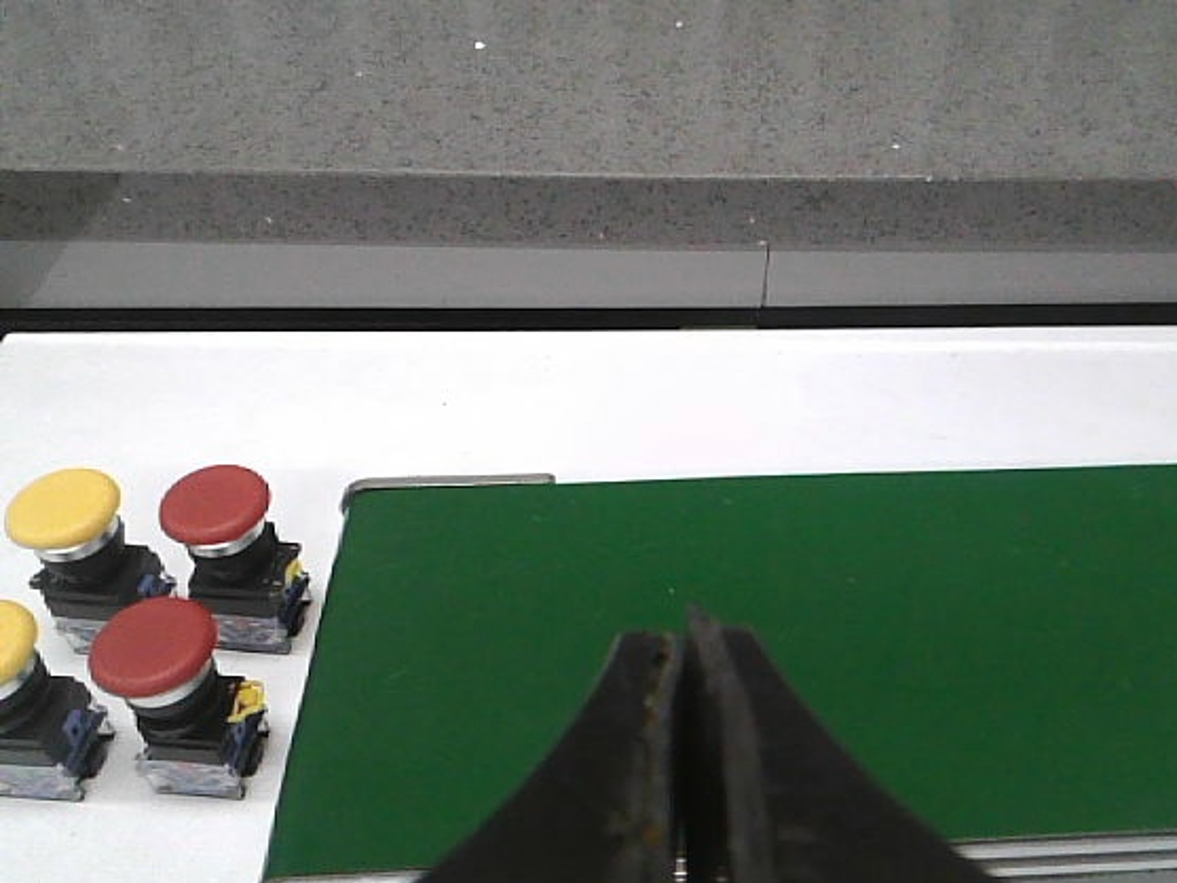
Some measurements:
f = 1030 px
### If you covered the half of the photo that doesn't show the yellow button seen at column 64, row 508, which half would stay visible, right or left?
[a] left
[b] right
[a] left

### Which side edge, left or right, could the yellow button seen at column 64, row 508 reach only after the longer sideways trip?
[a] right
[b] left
[a] right

